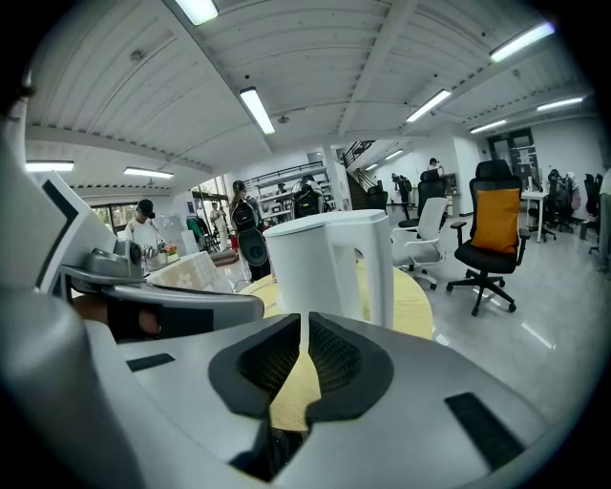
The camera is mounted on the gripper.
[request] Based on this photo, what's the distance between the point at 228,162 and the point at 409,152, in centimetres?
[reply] about 556.9 cm
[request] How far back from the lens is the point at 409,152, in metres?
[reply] about 3.556 m
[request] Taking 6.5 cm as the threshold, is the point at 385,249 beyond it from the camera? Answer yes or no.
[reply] yes
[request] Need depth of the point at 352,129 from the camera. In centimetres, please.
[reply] about 317.0 cm
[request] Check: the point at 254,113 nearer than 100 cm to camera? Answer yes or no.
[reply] no
